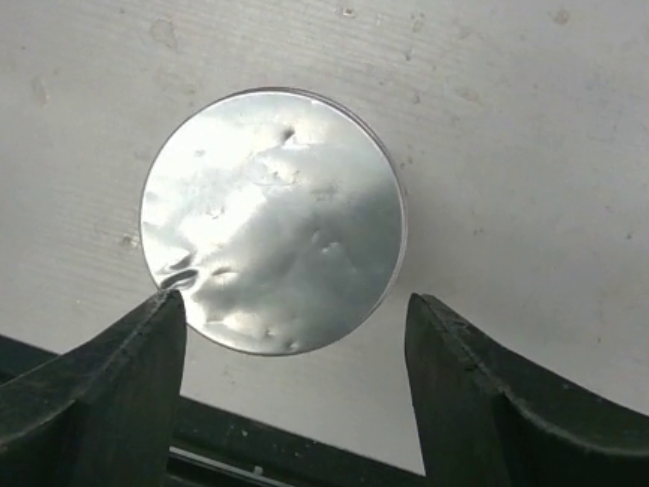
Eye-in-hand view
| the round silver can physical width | 8.2 cm |
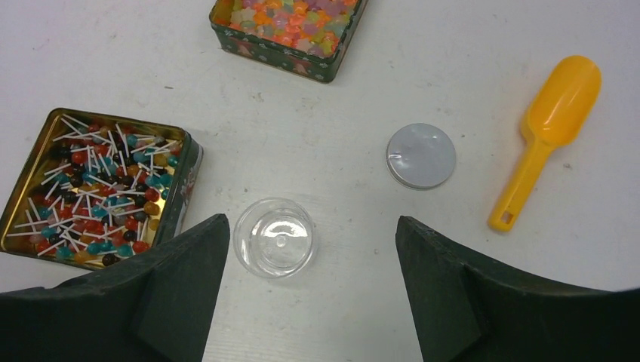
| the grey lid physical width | 8.3 cm |
